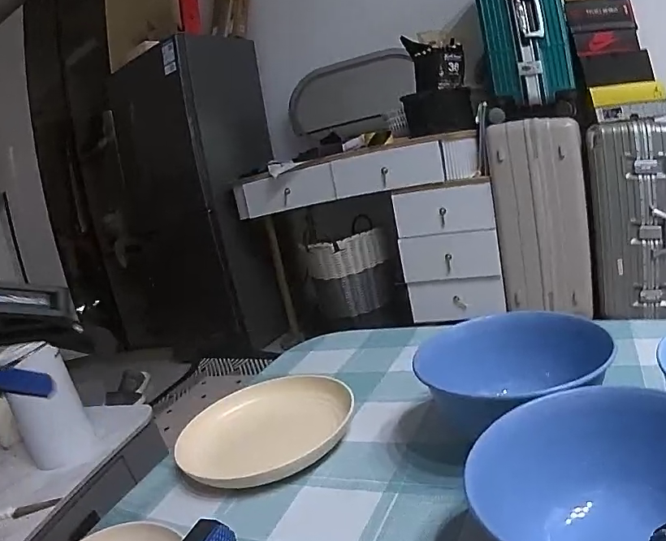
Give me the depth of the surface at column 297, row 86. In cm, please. 218.2 centimetres.
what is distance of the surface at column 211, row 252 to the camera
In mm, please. 2031 millimetres.
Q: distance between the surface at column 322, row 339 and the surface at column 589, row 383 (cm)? 49.5 centimetres.
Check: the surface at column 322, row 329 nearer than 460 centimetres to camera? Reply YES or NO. YES.
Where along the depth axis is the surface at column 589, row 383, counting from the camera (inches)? 12.1 inches.
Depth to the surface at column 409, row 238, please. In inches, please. 67.2 inches.
